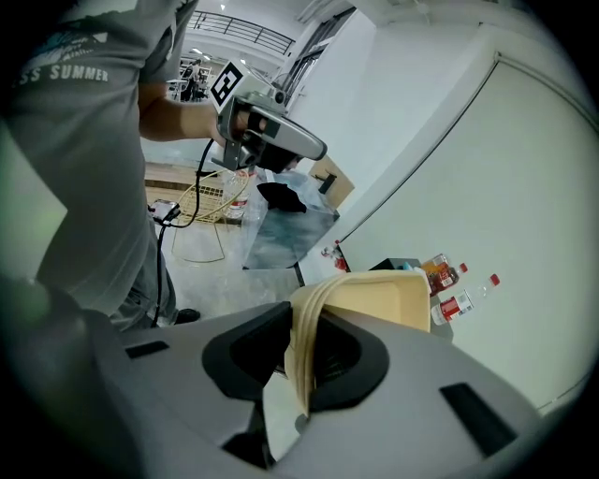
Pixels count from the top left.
Give me the range from the camera to the spot at 299,152. Tell me briefly.

Roughly 16.6 centimeters.

Depth reading at the spot at 216,215? Tell me briefly.

About 132.3 centimeters.

Where along the depth axis is the spot at 391,135, counting from the camera? Tell me briefly.

I'd estimate 66.4 centimeters.

